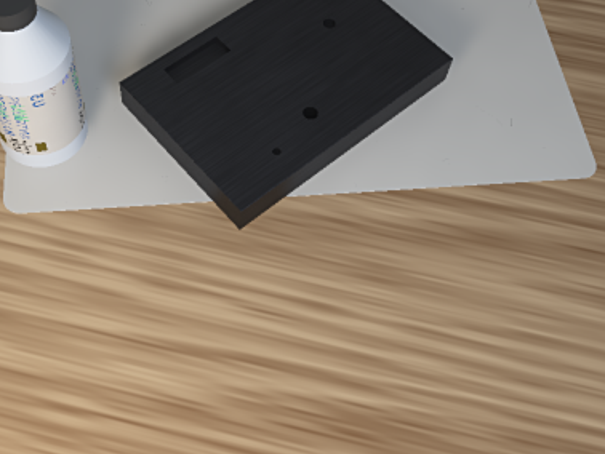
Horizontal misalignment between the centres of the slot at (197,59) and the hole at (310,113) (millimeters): 87 millimetres
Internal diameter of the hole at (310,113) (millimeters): 10 millimetres
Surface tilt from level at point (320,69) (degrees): 0 deg
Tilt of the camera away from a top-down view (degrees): 28 deg
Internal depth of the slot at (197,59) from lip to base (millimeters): 6 millimetres
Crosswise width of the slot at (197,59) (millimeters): 16 millimetres
